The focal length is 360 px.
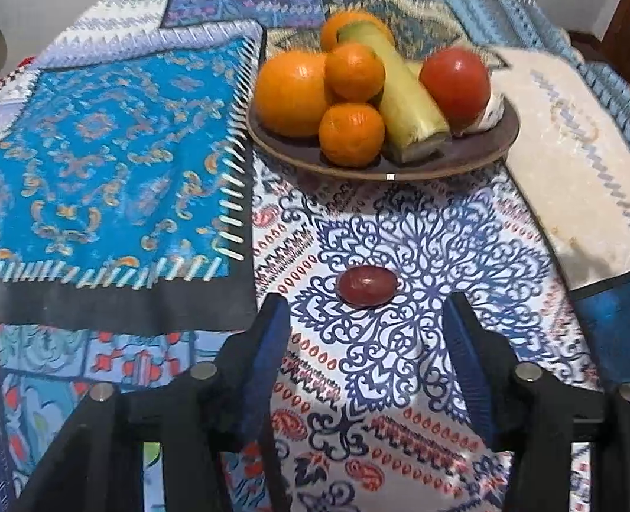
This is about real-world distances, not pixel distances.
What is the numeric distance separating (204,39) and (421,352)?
34.4cm

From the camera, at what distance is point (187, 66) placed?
0.953 ft

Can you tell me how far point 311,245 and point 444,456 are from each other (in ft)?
0.414

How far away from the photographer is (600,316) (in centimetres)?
16.3

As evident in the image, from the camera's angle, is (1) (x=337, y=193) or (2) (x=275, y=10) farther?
(2) (x=275, y=10)

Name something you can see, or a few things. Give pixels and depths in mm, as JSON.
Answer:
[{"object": "long fruit", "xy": [406, 94], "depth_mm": 185}, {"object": "tablecloth", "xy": [101, 135], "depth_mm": 225}, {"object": "tomato", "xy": [454, 80], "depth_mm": 186}]

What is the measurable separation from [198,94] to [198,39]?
0.356 ft

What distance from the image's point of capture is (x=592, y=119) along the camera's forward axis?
0.802 ft

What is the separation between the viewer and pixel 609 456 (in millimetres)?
49

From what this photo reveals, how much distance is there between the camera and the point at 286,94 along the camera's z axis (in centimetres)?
19.2

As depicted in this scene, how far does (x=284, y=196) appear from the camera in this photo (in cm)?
20.6

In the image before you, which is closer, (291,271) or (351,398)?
(351,398)

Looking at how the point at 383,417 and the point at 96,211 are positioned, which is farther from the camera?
the point at 96,211

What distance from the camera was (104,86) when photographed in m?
0.262

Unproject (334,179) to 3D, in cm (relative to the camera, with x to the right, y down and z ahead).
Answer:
(1.2, -4.7, 21.9)

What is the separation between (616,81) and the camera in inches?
10.84

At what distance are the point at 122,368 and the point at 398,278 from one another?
0.150 metres

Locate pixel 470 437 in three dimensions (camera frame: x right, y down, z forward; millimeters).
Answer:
(67, 86, 142)
